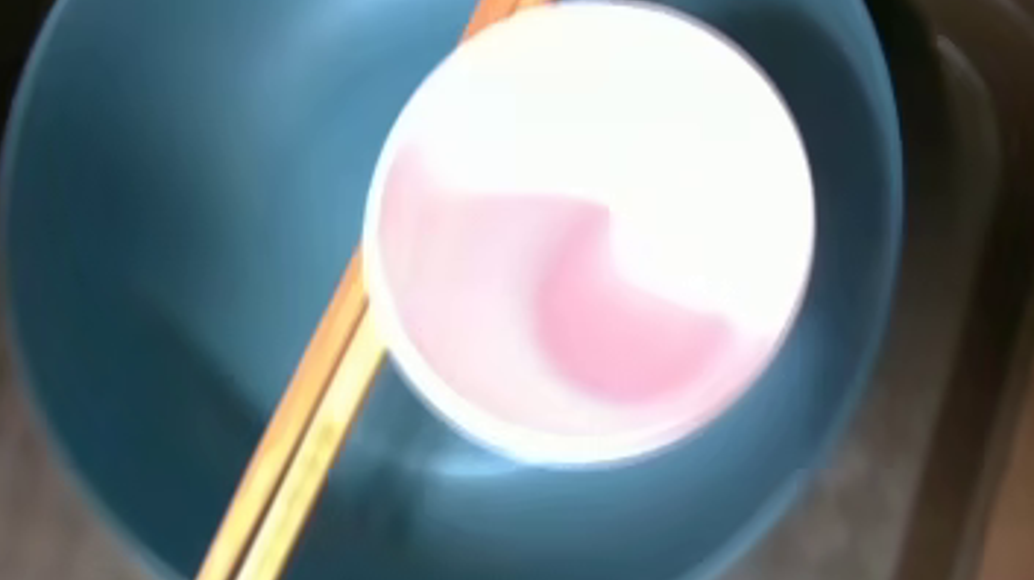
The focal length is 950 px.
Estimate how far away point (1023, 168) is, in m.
0.23
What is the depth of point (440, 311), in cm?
16.2
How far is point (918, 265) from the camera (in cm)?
23.5
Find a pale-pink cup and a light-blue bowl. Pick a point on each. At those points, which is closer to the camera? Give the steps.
Pale-pink cup: at (593, 215), depth ≈ 16.0 cm
Light-blue bowl: at (253, 21), depth ≈ 24.5 cm
Depths: 16.0 < 24.5
Closer: pale-pink cup
